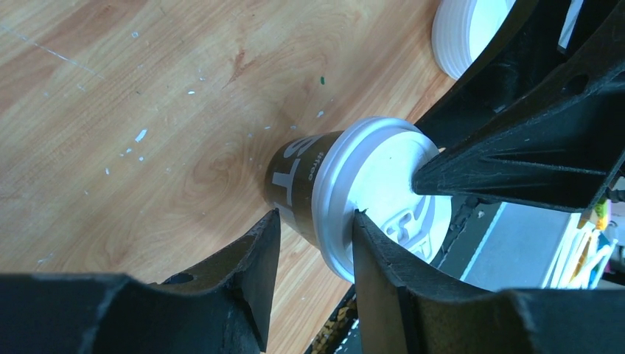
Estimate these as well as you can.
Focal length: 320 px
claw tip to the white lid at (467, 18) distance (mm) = 238
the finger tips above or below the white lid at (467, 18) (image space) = below
